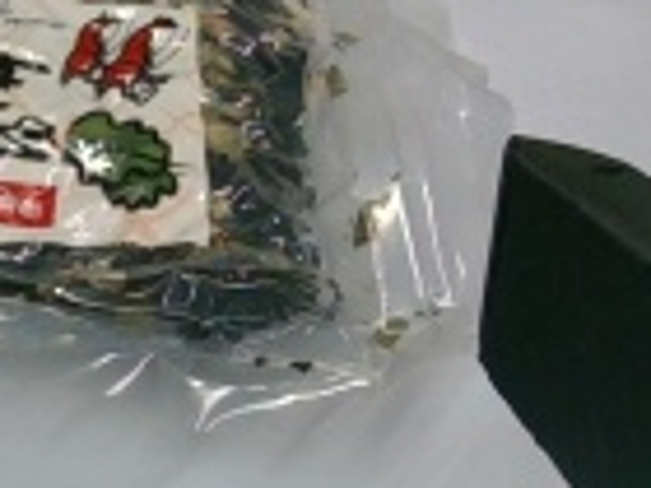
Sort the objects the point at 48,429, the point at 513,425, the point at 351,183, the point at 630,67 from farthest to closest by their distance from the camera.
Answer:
the point at 630,67, the point at 351,183, the point at 513,425, the point at 48,429

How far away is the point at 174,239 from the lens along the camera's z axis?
0.721 feet

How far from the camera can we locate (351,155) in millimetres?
258

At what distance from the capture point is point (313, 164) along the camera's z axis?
256 millimetres

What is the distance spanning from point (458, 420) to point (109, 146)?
0.333 ft

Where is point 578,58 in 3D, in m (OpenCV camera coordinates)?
(0.078, -0.059, 0.338)

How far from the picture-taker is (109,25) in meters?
0.277

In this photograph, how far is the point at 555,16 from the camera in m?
0.353

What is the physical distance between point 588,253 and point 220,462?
0.125m

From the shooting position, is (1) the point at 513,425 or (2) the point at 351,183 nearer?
(1) the point at 513,425

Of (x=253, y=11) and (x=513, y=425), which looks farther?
(x=253, y=11)

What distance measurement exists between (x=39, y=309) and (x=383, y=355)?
0.072 metres

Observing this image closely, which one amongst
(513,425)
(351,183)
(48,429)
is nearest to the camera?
(48,429)

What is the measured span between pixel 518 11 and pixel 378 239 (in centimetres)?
14.7

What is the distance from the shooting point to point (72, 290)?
20.5 centimetres

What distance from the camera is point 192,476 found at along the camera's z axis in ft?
0.656

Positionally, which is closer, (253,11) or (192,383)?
(192,383)

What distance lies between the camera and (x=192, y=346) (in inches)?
8.01

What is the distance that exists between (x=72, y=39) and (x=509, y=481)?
157mm

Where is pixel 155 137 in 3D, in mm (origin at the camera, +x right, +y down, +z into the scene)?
(-42, -26, 245)

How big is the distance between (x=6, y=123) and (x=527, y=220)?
16.6 cm

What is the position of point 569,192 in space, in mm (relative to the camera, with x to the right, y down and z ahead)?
(22, -5, 99)

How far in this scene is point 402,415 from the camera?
22.3cm
